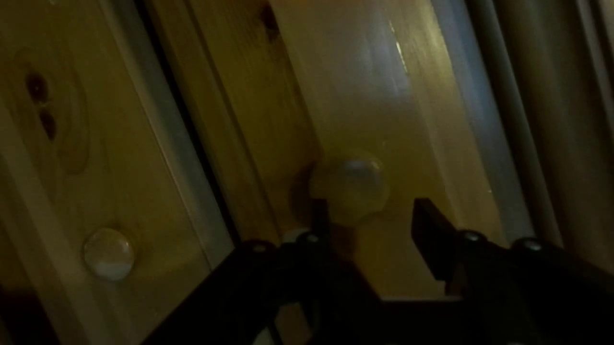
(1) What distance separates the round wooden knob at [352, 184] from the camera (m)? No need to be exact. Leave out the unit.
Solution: 0.18
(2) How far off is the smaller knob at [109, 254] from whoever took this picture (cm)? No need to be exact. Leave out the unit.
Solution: 28
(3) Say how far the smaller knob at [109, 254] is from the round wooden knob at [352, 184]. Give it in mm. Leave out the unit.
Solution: 218
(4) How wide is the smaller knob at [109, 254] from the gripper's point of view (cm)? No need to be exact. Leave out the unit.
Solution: 5
